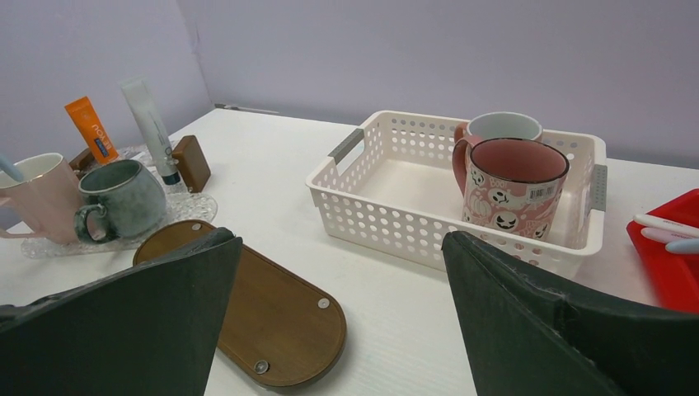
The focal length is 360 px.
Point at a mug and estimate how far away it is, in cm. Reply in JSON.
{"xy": [122, 191], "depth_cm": 45.2}
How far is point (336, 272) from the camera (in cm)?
40.7
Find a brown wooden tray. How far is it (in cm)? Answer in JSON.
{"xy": [284, 325], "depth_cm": 33.0}
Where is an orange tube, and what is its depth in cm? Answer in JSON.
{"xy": [81, 111], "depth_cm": 52.5}
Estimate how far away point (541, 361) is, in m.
0.078
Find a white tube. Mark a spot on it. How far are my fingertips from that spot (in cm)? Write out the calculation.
Where the fingertips would meet: at (340, 239), depth ~ 14.9 cm
White tube: at (134, 88), depth ~ 49.9 cm
Ahead = object depth - fingertip depth = 49.9 - 14.9 = 35.0 cm
Right of the fingertips ~ -29.8 cm
Down from the fingertips ~ -17.0 cm
Total distance = sqrt(ahead**2 + right**2 + down**2) = sqrt(35.0**2 + (-29.8)**2 + (-17.0)**2) = 49.0 cm
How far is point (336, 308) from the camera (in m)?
0.337
